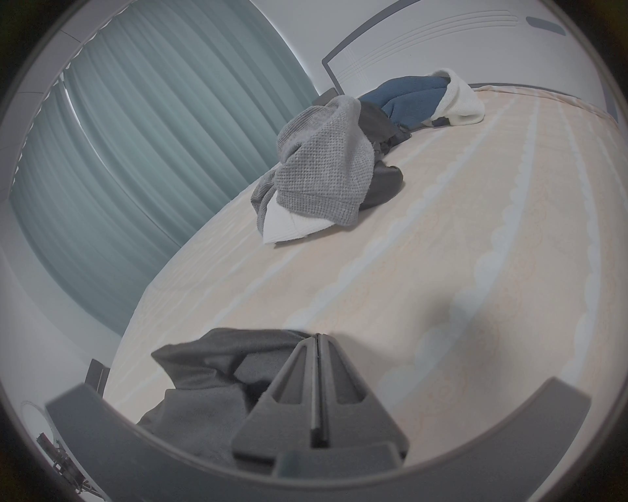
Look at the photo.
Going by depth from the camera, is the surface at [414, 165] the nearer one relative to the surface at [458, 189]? no
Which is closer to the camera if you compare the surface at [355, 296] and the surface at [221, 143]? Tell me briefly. The surface at [355, 296], I think.
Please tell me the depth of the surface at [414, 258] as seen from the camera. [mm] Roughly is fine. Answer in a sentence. I'd say 109 mm.
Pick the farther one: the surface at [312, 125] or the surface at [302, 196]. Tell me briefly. The surface at [312, 125], I'd say.
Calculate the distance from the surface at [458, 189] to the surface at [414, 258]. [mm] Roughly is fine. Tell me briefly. Approximately 93 mm.
